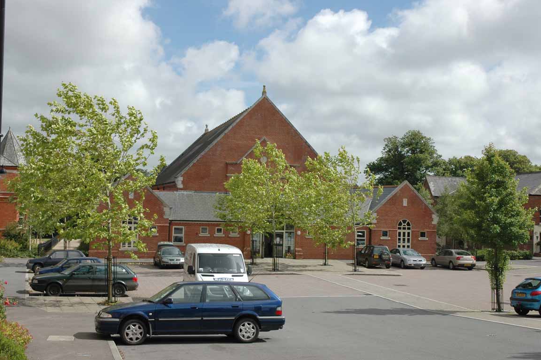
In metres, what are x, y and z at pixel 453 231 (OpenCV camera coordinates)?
(17.25, 4.88, 51.78)

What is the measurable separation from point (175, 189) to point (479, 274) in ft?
88.5

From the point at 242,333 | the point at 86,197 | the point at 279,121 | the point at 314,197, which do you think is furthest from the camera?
the point at 279,121

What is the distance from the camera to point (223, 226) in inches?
1668

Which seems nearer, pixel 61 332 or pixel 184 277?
pixel 61 332

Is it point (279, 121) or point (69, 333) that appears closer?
point (69, 333)

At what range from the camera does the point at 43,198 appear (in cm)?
1973

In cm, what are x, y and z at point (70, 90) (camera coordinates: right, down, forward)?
(-736, -328, 2020)

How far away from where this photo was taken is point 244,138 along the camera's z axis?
51.7m

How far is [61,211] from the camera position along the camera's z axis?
20234mm

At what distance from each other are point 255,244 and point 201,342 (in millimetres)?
31951

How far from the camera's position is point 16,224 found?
152 ft

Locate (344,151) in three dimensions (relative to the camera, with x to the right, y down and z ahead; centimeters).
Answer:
(532, -207, 3963)

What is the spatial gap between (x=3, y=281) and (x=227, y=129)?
27.9 meters

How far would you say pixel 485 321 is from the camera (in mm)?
18779

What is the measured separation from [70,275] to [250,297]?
11.9m

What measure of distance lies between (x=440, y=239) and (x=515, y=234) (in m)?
49.8

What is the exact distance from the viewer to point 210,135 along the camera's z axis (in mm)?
61064

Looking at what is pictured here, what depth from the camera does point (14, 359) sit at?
349 inches

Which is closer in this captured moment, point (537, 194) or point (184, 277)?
point (184, 277)

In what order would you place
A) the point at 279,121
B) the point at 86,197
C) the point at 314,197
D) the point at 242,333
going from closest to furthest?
the point at 242,333, the point at 86,197, the point at 314,197, the point at 279,121

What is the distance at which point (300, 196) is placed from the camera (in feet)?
125

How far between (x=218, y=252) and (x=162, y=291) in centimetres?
563
